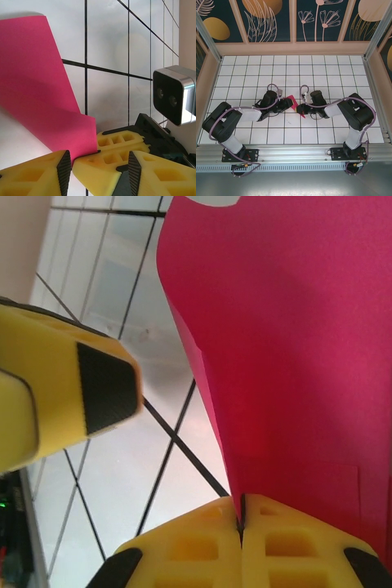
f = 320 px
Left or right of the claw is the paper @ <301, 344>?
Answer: right
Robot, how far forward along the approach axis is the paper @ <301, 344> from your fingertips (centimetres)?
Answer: 3.0 cm
